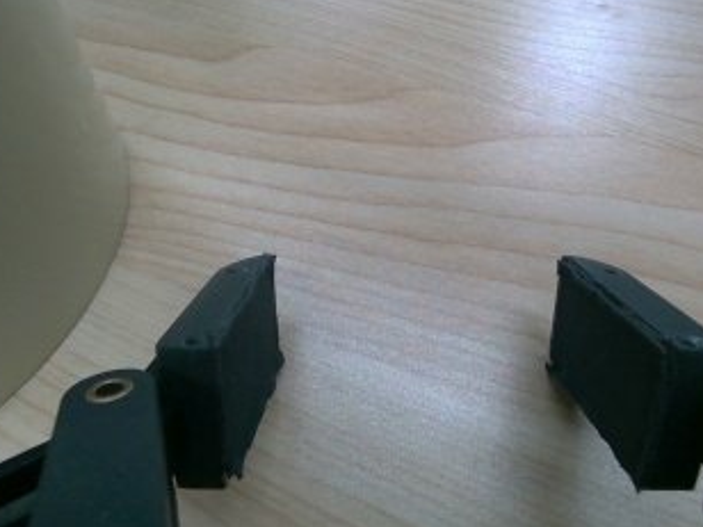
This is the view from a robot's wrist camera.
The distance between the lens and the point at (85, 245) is four inches.
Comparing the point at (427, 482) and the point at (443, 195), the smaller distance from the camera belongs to the point at (427, 482).
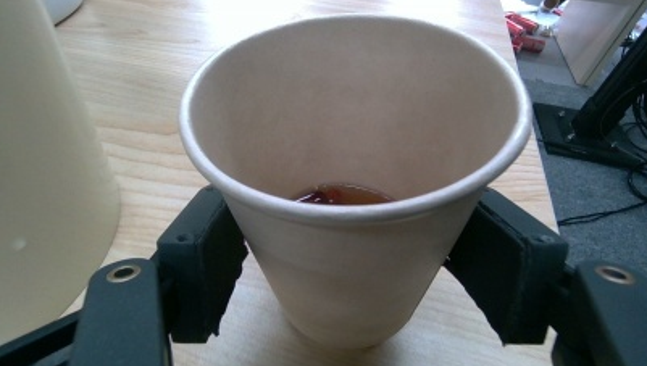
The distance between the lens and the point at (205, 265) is three inches.
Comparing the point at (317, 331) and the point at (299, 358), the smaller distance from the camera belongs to the point at (317, 331).
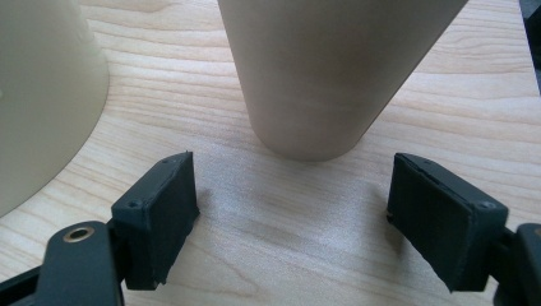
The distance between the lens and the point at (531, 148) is five inches.
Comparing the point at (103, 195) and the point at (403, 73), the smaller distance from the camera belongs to the point at (403, 73).
